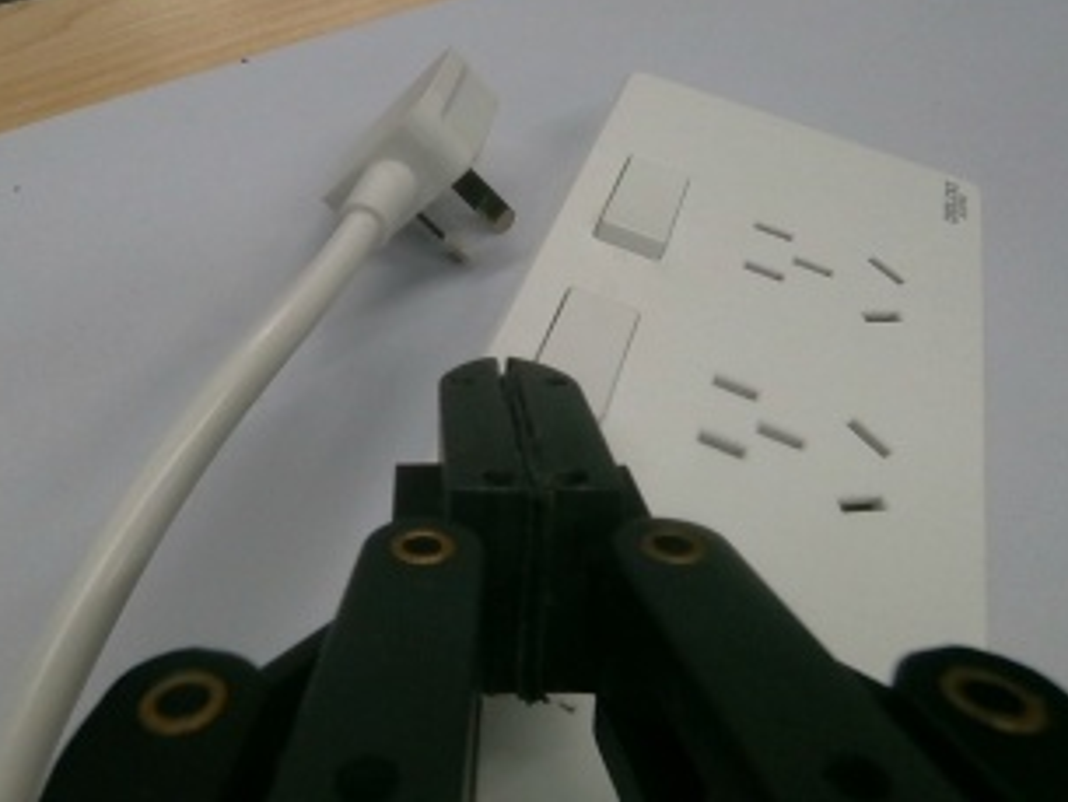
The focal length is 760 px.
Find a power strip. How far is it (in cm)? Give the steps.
Position in the image: (800, 365)
Endpoints: (550, 234), (981, 461)
Span in pixels = sqrt((981 - 550)^2 + (461 - 234)^2) = 487 px
Physical span ≈ 8.4 cm
Depth = focal length * physical span / span in pixels = 760 * 8.4 / 487 = 13.1 cm
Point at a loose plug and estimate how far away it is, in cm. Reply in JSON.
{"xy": [425, 148], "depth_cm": 14.8}
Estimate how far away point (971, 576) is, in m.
0.12
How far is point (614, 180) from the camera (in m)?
0.16
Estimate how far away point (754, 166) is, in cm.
16.8
